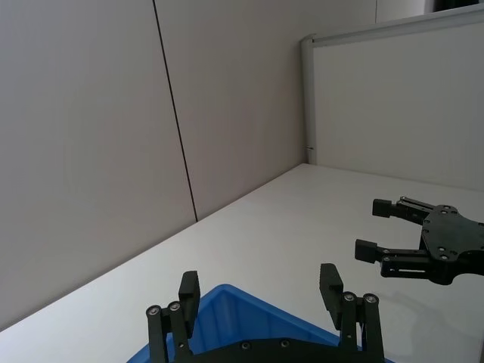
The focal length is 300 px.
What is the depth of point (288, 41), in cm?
75.4
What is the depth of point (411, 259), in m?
0.239
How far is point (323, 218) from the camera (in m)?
0.619
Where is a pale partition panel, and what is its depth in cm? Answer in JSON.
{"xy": [401, 99], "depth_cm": 67.0}
